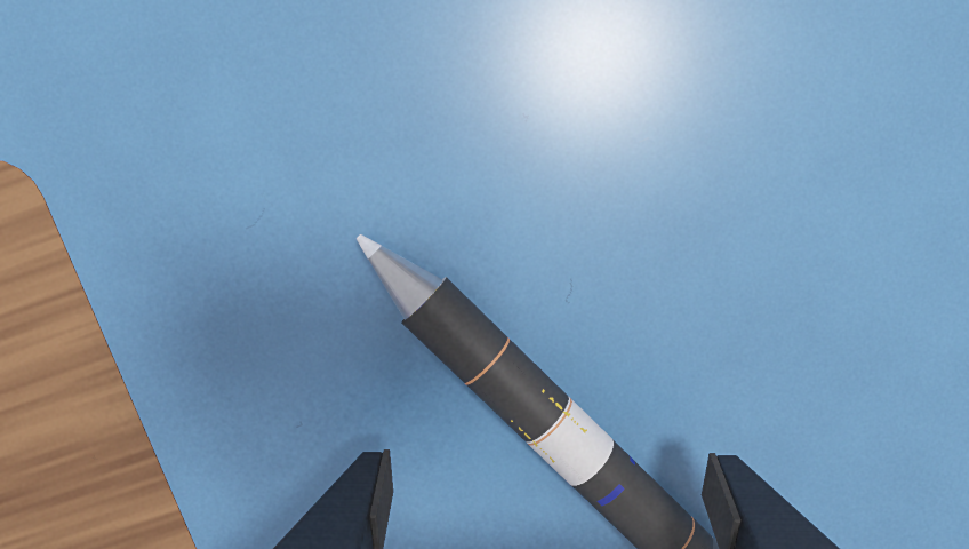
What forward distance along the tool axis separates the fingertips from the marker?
0.011 m

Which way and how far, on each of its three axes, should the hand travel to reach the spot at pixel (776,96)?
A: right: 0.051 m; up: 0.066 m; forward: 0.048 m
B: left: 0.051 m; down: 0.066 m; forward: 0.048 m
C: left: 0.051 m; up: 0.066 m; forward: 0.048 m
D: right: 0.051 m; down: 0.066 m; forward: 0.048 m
A: right: 0.051 m; up: 0.066 m; forward: 0.048 m

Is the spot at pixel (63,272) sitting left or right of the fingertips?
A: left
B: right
A: left

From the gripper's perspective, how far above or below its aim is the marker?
up: 0.008 m

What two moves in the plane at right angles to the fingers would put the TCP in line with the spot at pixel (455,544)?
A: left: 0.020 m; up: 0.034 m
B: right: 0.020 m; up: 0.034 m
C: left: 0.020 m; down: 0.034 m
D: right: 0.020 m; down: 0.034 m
C: left: 0.020 m; down: 0.034 m

